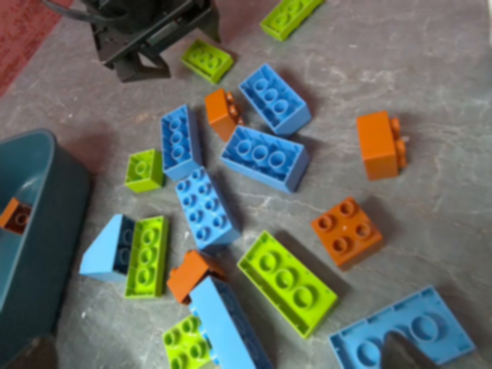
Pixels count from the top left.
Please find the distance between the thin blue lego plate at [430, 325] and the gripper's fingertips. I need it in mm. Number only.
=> 146
